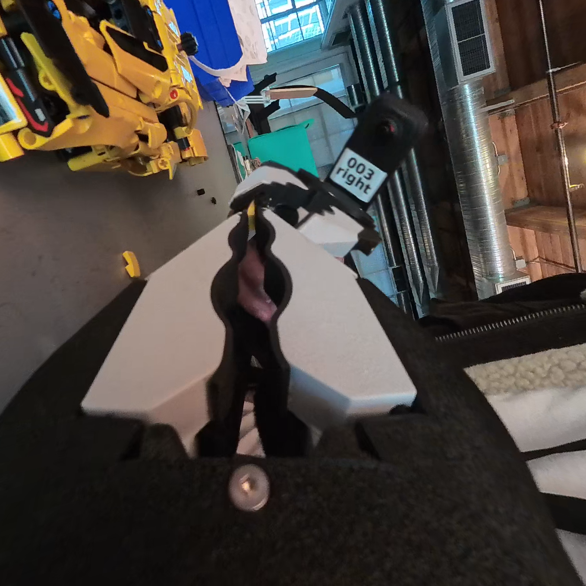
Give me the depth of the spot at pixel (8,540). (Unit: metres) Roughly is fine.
I'd estimate 0.05 metres.
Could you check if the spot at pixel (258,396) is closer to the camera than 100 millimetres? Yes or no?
No.
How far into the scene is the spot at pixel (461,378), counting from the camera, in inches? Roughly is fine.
Depth: 3 inches.
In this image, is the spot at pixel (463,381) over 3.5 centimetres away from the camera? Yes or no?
Yes.
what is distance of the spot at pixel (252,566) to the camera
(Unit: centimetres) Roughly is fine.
Around 5 centimetres.
